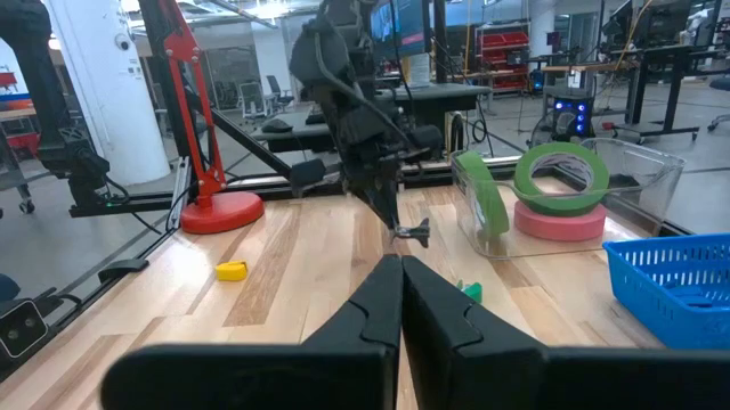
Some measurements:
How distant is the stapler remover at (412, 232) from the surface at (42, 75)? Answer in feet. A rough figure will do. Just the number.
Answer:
2
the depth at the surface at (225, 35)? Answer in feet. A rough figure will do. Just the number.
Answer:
13
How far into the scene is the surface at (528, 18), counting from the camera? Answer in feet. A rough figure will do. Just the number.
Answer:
14
